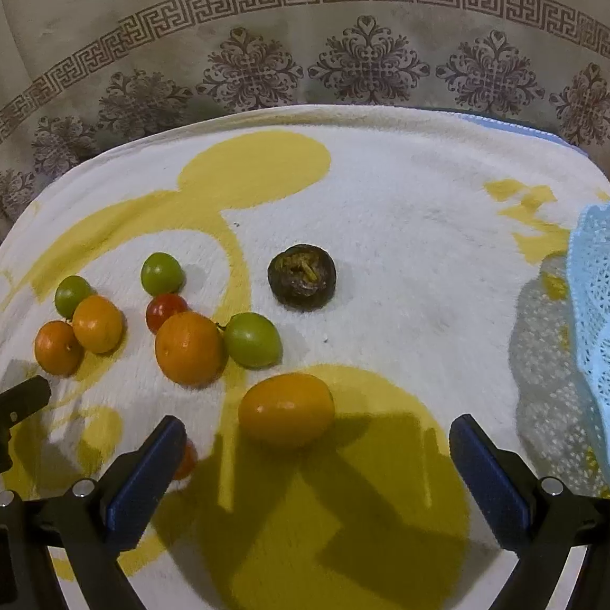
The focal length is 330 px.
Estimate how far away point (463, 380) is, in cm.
15.2
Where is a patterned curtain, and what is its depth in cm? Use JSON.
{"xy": [371, 61], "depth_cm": 28.3}
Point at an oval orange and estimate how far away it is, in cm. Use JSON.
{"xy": [285, 410], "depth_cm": 13.3}
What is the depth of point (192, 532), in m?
0.134
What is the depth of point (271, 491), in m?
0.142
